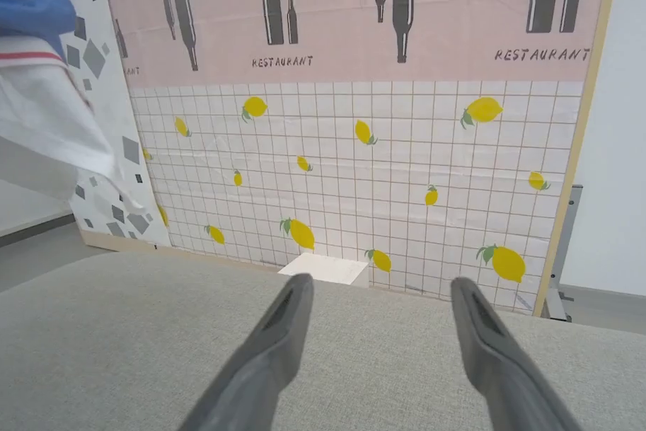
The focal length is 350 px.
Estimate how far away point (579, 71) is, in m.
0.66
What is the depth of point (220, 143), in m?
1.03
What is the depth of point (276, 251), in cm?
112.1
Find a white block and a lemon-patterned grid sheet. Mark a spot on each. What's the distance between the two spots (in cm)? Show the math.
White block: at (332, 269), depth ≈ 97.8 cm
Lemon-patterned grid sheet: at (399, 174), depth ≈ 87.1 cm
Offset across the image ≈ 30.0 cm
Depth offset = 97.8 − 87.1 = 10.7 cm
Distance = √(offset across the image² + depth offset²) = √(30.0² + 10.7²) = 31.9 cm
